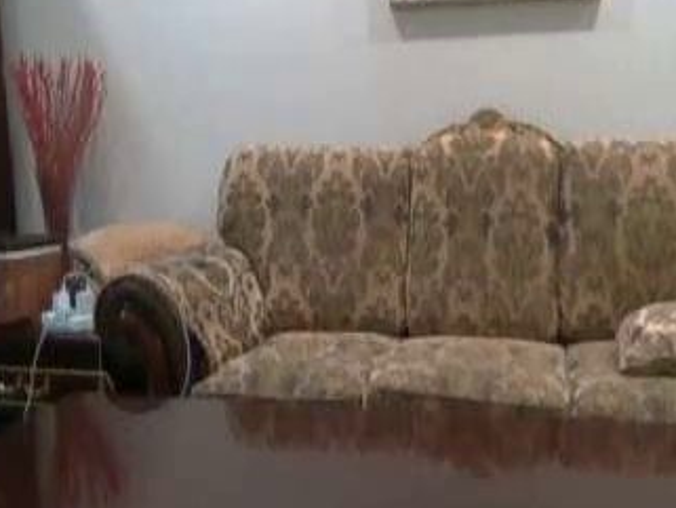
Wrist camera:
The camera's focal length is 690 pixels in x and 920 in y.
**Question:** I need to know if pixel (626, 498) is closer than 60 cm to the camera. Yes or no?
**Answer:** no

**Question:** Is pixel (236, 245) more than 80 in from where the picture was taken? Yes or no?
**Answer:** yes

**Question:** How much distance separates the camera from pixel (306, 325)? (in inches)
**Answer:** 99.5 in

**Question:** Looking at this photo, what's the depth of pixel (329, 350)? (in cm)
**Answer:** 218.1 cm

